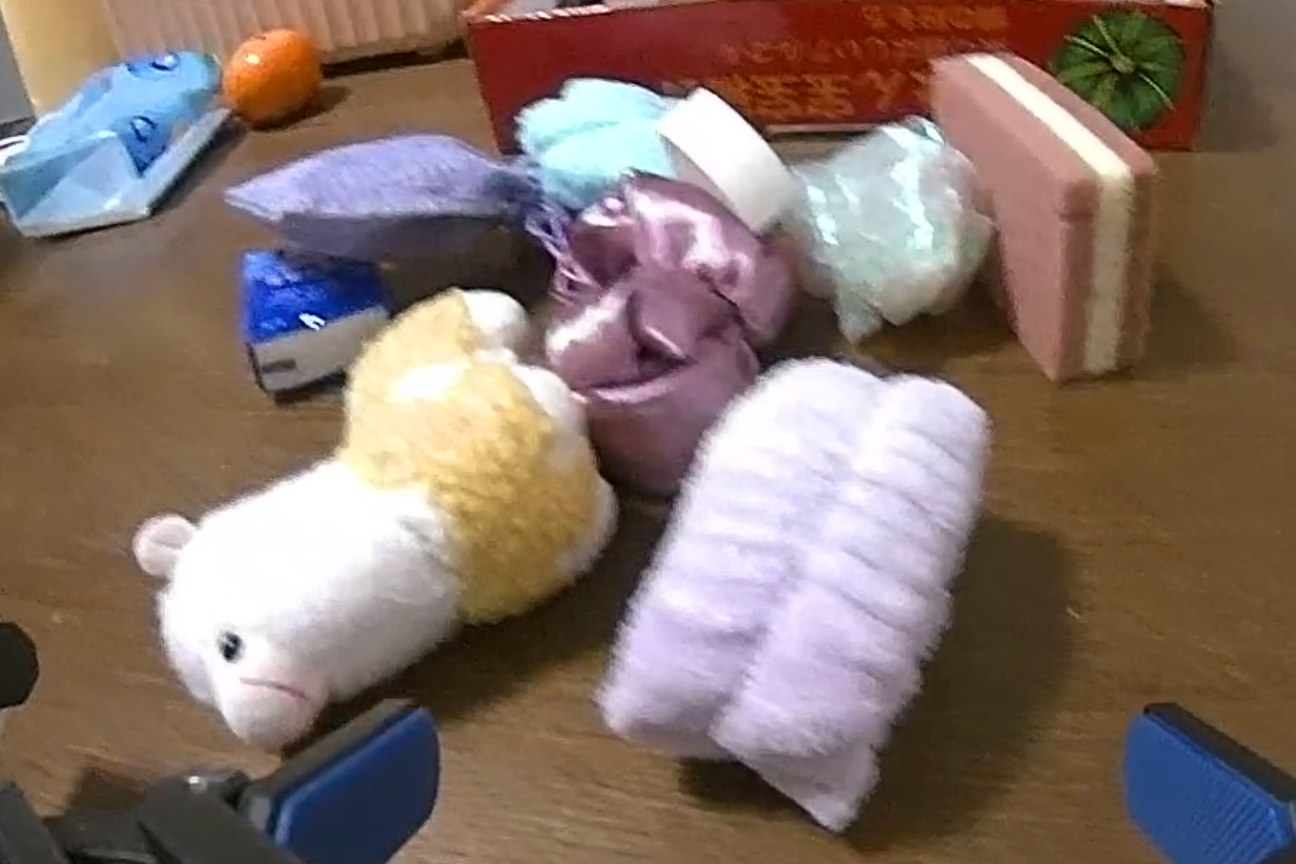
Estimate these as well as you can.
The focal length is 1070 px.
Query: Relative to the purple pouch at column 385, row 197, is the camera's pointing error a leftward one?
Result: No.
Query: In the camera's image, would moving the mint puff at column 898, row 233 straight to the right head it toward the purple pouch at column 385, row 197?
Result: No.
